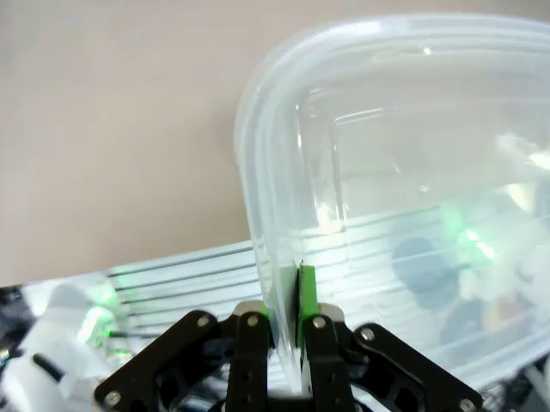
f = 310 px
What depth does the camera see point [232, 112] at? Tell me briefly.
Maybe 27.4 cm.

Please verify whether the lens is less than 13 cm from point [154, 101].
No

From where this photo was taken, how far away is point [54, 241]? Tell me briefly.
30.9 cm, roughly.

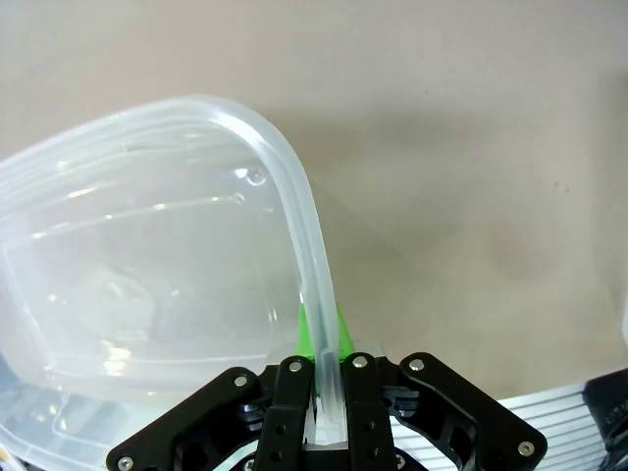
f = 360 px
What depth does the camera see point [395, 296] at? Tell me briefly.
Maybe 20.2 cm.

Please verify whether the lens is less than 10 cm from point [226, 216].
No

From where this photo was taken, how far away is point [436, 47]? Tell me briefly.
15.1 cm, roughly.

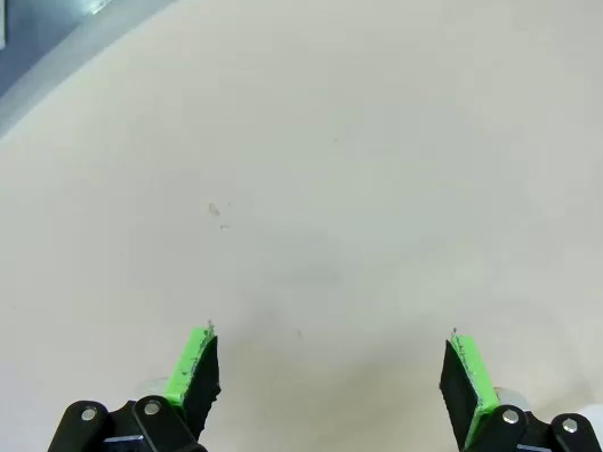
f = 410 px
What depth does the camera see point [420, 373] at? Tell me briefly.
Maybe 22.3 cm.

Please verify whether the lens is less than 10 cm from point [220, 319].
No

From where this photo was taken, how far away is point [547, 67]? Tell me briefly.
23.3 cm, roughly.

